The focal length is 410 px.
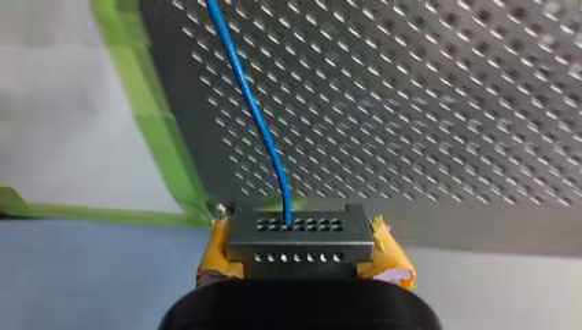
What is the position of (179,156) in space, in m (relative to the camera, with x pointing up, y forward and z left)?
(0.021, 0.415, 0.114)

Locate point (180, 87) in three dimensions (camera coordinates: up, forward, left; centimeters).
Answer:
(7.7, 36.0, 9.8)

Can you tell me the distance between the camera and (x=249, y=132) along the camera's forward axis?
37.2 centimetres

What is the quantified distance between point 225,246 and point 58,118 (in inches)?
15.71

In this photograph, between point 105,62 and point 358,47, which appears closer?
point 358,47

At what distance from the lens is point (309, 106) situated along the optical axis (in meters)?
0.34

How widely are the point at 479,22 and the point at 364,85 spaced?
3.44 inches

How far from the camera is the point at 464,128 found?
317mm

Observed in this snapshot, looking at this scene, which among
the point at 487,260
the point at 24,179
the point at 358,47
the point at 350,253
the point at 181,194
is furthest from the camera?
the point at 24,179

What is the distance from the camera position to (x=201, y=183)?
0.43 metres

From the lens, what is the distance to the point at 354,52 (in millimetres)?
302

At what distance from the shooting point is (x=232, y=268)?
115 millimetres

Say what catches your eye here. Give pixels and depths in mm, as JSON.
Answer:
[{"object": "grey metal connector", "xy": [299, 228], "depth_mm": 122}]

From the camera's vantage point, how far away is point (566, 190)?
0.33m

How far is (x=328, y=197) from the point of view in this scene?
0.40 metres

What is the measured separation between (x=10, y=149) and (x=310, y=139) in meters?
0.38

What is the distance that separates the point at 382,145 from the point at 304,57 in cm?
9.7

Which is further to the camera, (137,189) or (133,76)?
(137,189)
